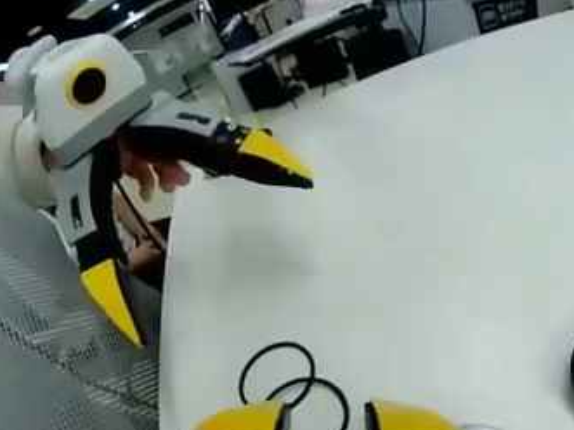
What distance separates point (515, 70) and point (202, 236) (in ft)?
1.331

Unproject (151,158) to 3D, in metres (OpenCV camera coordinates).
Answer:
(-0.099, -0.041, 0.254)

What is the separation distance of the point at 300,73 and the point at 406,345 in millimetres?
3857

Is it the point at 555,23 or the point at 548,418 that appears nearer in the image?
the point at 548,418

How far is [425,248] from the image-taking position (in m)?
0.200

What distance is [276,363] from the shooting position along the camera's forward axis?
18.1cm

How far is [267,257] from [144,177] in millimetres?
117

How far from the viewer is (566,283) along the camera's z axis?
0.135 meters

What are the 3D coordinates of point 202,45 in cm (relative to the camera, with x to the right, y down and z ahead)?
(-120.9, -234.4, 463.2)

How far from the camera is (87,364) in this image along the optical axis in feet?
0.658

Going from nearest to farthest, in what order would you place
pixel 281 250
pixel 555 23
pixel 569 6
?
pixel 281 250 → pixel 555 23 → pixel 569 6

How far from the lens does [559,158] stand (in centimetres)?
20.4

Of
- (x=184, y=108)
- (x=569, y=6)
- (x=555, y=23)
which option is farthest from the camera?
(x=569, y=6)

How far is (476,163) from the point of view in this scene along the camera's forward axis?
0.244m

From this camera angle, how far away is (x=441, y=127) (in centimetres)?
31.2

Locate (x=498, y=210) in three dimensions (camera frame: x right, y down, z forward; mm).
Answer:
(127, -4, 196)

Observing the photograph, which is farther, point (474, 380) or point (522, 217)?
point (522, 217)

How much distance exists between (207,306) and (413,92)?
0.342m

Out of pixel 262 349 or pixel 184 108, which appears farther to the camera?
pixel 184 108

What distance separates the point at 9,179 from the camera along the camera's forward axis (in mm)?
236

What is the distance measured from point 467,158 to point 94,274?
10.31 inches

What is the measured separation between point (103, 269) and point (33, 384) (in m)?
0.089

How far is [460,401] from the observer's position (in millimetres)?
121
